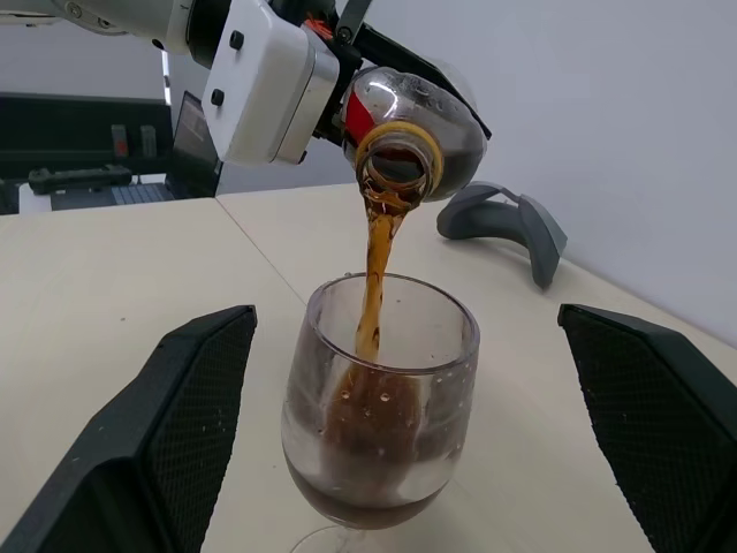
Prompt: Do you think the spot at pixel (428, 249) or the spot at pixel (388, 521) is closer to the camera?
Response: The spot at pixel (388, 521).

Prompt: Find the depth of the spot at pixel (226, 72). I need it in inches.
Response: Around 6 in.

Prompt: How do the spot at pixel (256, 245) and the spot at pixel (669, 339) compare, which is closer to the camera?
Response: The spot at pixel (669, 339).

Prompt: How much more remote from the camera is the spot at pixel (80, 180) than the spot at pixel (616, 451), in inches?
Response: Around 31 in.

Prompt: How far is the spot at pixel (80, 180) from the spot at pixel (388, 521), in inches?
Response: Around 37 in.

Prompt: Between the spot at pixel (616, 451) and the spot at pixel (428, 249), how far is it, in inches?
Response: Around 20 in.

